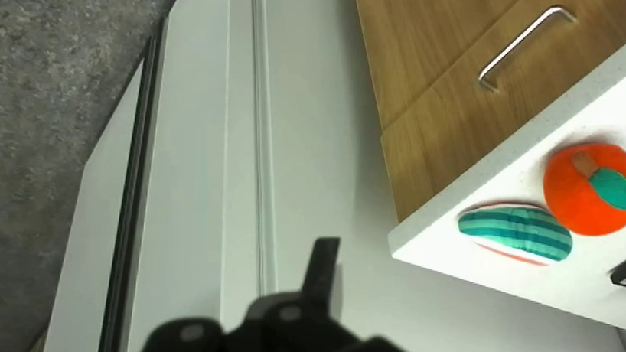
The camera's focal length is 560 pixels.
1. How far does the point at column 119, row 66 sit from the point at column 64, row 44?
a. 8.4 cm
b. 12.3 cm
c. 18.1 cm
b
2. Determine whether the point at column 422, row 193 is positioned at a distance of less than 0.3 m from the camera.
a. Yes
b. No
b
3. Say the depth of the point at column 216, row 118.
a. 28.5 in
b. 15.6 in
a
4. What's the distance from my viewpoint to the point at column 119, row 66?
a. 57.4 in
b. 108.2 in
a
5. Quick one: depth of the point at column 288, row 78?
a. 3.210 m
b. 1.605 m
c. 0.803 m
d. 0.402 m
c
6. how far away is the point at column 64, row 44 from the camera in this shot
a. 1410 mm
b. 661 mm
a
